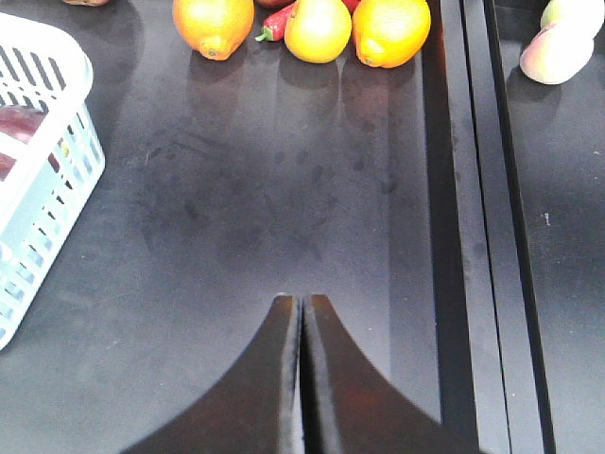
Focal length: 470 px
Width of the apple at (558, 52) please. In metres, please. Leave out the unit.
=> 0.068
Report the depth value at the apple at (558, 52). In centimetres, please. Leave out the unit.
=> 56.8
